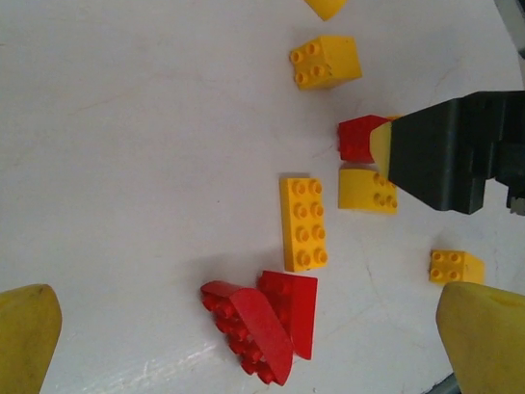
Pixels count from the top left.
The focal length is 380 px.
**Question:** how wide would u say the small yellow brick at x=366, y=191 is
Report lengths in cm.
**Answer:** 3.2 cm.

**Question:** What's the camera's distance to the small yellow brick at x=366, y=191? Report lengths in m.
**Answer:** 0.293 m.

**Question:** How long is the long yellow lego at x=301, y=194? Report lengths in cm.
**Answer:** 6.1 cm.

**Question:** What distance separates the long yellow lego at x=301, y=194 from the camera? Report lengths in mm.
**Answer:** 260 mm.

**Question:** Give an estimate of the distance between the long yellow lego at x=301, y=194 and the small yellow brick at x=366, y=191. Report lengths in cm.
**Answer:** 6.4 cm.

